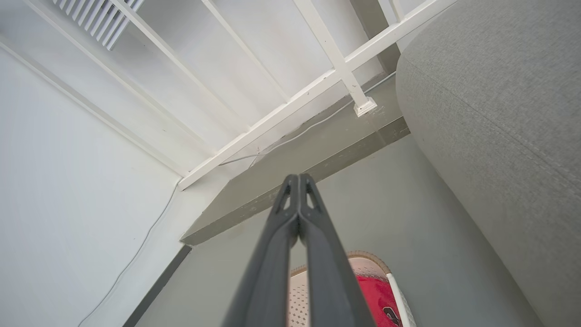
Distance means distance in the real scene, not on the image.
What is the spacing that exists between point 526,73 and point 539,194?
0.111m

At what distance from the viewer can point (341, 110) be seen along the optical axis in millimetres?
880

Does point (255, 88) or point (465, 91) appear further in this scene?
point (255, 88)

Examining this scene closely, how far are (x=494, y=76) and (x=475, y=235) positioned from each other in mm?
329

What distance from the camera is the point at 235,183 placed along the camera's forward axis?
1081 millimetres

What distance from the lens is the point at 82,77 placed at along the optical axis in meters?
0.779

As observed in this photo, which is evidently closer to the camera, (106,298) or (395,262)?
(395,262)

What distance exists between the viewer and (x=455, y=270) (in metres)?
0.399

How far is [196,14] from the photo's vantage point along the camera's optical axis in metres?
0.813

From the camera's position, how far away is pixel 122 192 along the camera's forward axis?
897mm

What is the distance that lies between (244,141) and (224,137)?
303mm

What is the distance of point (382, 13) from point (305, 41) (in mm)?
288

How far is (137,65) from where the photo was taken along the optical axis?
876 mm

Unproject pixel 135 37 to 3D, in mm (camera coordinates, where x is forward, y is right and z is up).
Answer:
(845, -607, 493)

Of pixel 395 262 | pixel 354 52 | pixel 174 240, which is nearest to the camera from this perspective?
pixel 395 262

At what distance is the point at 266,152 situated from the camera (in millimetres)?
1103

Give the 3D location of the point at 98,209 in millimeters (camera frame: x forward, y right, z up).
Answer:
(857, -759, -185)

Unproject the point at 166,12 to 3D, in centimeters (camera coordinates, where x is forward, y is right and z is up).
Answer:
(80.6, -46.0, 56.1)

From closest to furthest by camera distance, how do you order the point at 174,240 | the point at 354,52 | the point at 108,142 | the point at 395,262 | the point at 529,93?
1. the point at 529,93
2. the point at 395,262
3. the point at 354,52
4. the point at 108,142
5. the point at 174,240

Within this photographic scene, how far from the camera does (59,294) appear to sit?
0.813 meters

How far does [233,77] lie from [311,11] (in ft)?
1.547

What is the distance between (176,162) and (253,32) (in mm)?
634
